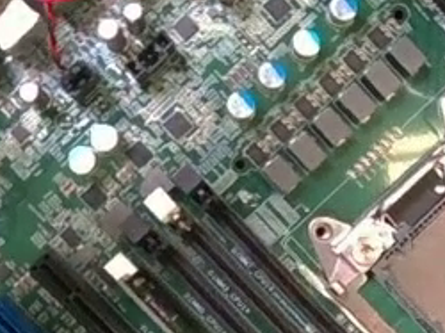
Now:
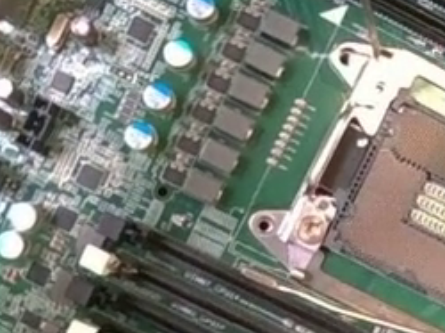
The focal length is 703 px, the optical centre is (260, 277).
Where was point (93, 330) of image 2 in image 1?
[132, 269]
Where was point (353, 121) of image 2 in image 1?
[439, 167]
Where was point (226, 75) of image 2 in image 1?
[340, 80]
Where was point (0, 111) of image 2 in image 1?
[120, 32]
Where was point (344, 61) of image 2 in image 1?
out of view
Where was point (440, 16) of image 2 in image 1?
out of view
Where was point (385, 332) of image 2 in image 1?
out of view
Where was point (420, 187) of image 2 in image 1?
out of view
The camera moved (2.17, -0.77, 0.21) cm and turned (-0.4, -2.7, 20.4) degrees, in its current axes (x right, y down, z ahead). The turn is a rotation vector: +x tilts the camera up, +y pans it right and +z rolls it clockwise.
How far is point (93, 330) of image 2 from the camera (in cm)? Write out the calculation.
Same point in image 1: (132, 269)
Lens distortion: small
With the camera's turn undone = (132, 269) rotated by (0.4, 2.7, -20.4) degrees = (170, 303)
Disparity in x = 170 - 93 = 77 px
Pixels from centre = 170 - 260 = -90 px
Depth = (focal length * move right - pixels from centre * move ahead) / disparity = (703 * 2.17 - (-90) * 0.21) / 77 = (1525.51 - (-18.9)) / 77 = 1544.41 / 77 = 20.1 cm
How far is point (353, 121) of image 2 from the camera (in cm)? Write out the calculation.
Same point in image 1: (439, 167)
Lens distortion: small
With the camera's turn undone = (439, 167) rotated by (0.4, 2.7, -20.4) degrees = (423, 99)
Disparity in x = 423 - 353 = 70 px
Pixels from centre = 423 - 260 = 163 px
Depth = (focal length * move right - pixels from centre * move ahead) / disparity = (703 * 2.17 - 163 * 0.21) / 70 = (1525.51 - 34.23) / 70 = 1491.28 / 70 = 21.3 cm
